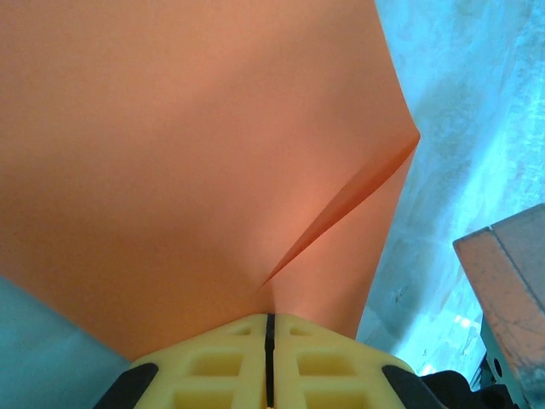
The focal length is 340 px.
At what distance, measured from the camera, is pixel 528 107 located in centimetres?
22.2

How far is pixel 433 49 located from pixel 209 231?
0.107m

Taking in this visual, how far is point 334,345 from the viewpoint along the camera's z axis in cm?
7.1

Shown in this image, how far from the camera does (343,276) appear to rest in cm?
11.4

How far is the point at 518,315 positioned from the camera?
11.6 centimetres

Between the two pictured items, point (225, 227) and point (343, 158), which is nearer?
point (225, 227)

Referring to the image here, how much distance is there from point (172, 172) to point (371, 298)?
0.333 feet

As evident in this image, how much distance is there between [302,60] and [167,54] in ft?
0.114

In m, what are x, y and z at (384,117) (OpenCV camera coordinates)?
(0.039, -0.030, 0.110)

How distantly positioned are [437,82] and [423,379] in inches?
4.38

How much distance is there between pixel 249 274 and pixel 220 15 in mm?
58

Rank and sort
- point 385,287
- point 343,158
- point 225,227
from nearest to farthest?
1. point 225,227
2. point 343,158
3. point 385,287

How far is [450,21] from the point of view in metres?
0.125

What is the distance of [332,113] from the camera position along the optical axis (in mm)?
92

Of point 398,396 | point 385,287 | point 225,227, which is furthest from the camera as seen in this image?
point 385,287

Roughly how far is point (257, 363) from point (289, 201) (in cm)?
4.1

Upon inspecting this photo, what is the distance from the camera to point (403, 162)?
125 mm

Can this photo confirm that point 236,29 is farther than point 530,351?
No

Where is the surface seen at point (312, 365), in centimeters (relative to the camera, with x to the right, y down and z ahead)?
(1.0, 3.4, 7.2)

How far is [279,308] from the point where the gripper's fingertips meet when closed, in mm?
7

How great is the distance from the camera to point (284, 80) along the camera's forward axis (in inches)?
3.08

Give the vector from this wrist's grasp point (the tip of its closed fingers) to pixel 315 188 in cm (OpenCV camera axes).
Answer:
(1.3, -4.0, 0.1)

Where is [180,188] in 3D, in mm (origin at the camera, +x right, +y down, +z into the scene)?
(-17, -4, 67)

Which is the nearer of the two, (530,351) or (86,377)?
(86,377)

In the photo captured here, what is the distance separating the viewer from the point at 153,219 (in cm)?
6.5

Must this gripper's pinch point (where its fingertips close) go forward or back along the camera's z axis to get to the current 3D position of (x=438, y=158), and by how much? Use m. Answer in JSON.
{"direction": "forward", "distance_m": 0.051}

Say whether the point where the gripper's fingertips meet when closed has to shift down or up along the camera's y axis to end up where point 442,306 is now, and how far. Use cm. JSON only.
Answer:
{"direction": "down", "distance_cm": 2.4}
